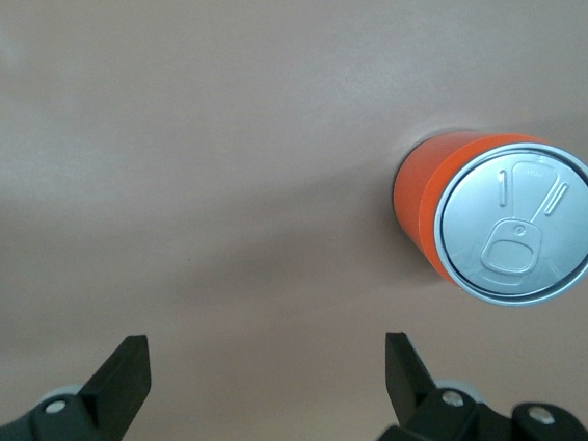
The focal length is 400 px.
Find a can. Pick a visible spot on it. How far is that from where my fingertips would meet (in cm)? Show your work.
Where the fingertips would meet: at (268, 339), depth ≈ 16.4 cm
Can: at (505, 212), depth ≈ 39.7 cm
Ahead = object depth − fingertip depth = 39.7 − 16.4 = 23.3 cm
Right of the fingertips ≈ 22.0 cm
Down from the fingertips ≈ -4.0 cm
Total distance = √(ahead² + right² + down²) = √(23.3² + 22.0² + (-4.0)²) = 32.3 cm
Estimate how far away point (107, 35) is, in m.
0.596
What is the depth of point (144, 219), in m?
0.642
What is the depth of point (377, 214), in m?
0.613
